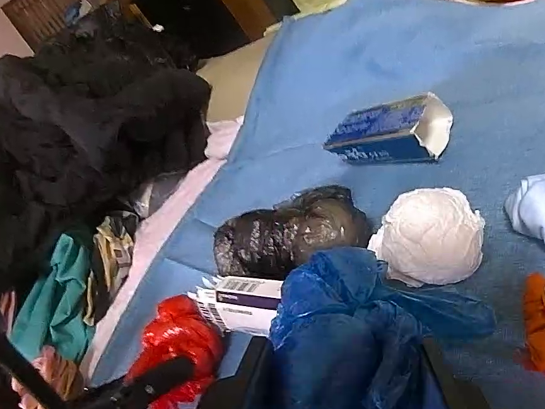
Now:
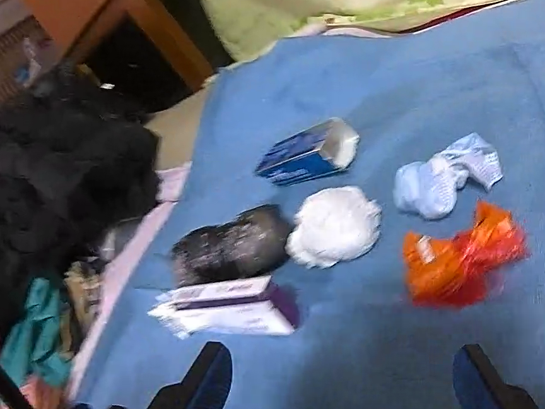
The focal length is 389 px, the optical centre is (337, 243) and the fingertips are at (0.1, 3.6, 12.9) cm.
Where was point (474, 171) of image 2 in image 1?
out of view
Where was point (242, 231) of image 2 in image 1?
[307, 225]
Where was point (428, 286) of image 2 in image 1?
out of view
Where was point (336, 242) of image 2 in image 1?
[432, 263]
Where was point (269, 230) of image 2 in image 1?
[341, 229]
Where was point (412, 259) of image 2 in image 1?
[533, 309]
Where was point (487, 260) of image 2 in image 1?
out of view
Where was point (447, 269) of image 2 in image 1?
out of view
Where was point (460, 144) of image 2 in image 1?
out of view
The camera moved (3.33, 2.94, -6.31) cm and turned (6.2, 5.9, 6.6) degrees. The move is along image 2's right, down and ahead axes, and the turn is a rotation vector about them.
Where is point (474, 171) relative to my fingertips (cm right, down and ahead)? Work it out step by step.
In image 1: out of view, so can't triangulate
Estimated depth ≈ 24.2 cm
Right of the camera ≈ 9.0 cm
Down from the camera ≈ -4.7 cm
Offset = (right, down, depth) − fingertips = (9.0, -4.7, 24.2) − (0.1, 3.6, 12.9) = (8.9, -8.3, 11.3) cm
Between the fingers? no
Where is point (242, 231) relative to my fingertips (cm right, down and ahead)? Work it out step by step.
In image 1: (307, 225)
Lens distortion: small
With the camera's turn undone = (307, 225) rotated by (-6.2, -5.9, -6.6) degrees = (267, 273)
Parallax in y = 273 − 231 = 42 px
Pixels from centre = 273 − 243 = 30 px
Depth = (focal length × move down − pixels from centre × move ahead) ÷ parallax = (389 × 2.94 − 30 × (-6.31)) ÷ 42 = (1143.66 − (-189.3)) ÷ 42 = 1332.96 ÷ 42 = 31.7 cm
Right of the camera ≈ -8.0 cm
Down from the camera ≈ -1.0 cm
Offset = (right, down, depth) − fingertips = (-8.0, -1.0, 31.7) − (0.1, 3.6, 12.9) = (-8.1, -4.6, 18.8) cm
Between the fingers? no
